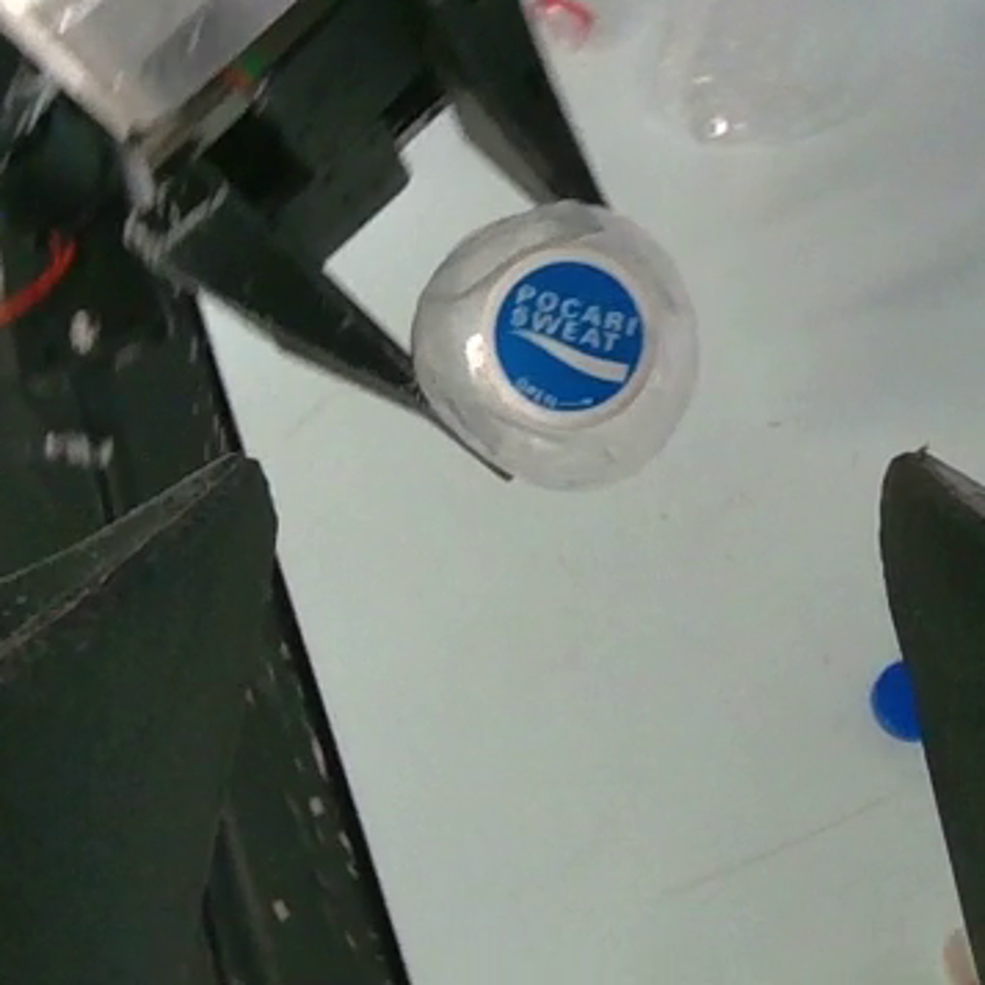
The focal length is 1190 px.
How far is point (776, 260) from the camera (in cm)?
54.7
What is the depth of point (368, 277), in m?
0.567
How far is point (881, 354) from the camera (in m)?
0.522
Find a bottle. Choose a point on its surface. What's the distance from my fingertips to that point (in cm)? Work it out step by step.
Where the fingertips would meet: pixel (572, 473), depth ≈ 14.9 cm
Bottle: pixel (555, 329), depth ≈ 19.2 cm
Ahead = object depth - fingertip depth = 19.2 - 14.9 = 4.3 cm
Right of the fingertips ≈ -0.3 cm
Down from the fingertips ≈ -1.8 cm
Distance = √(ahead² + right² + down²) = √(4.3² + (-0.3)² + (-1.8)²) = 4.7 cm
